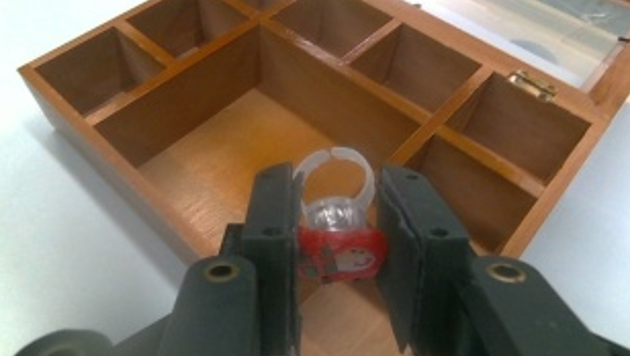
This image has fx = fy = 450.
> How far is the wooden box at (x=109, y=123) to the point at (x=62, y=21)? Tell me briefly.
They're about 7 inches apart.
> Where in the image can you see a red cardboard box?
I don't see the red cardboard box anywhere in the frame.
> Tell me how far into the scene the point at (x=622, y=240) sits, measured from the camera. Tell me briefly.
About 10 inches from the camera.
